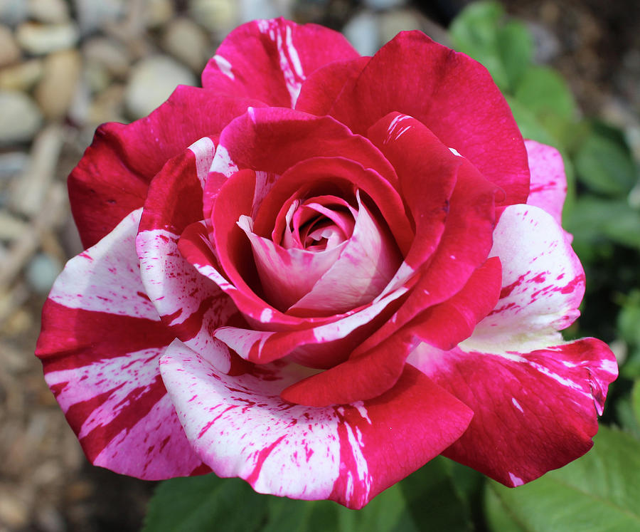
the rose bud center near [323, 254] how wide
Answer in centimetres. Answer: I'd say 2.7 centimetres.
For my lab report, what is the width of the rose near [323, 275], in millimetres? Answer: It measures about 98 millimetres.
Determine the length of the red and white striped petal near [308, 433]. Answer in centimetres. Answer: It comes to about 4.9 centimetres.
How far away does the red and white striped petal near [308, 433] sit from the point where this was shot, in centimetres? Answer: I'd estimate 15.4 centimetres.
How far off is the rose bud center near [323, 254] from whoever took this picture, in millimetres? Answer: It's about 155 millimetres away.
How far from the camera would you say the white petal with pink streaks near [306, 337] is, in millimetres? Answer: It's about 147 millimetres away.
